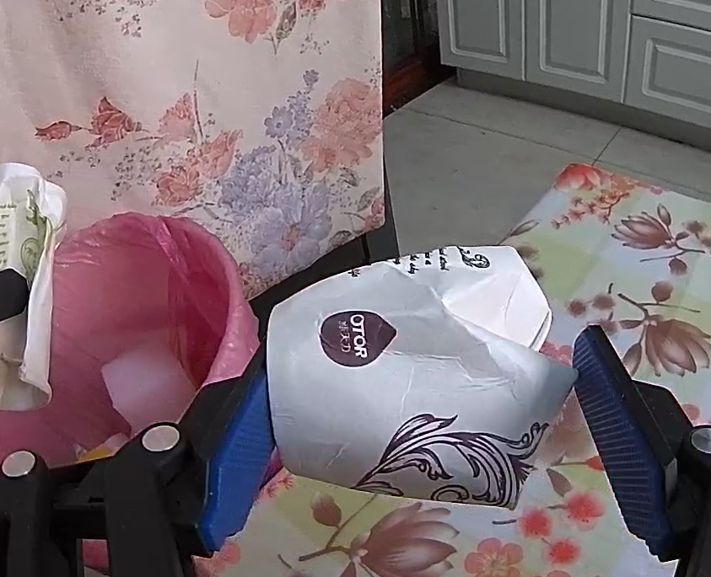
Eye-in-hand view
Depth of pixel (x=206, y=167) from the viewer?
507mm
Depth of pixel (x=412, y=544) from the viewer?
251mm
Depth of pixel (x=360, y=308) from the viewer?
110mm
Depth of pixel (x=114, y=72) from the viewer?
388mm
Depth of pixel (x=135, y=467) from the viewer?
73mm
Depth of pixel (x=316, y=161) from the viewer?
626mm
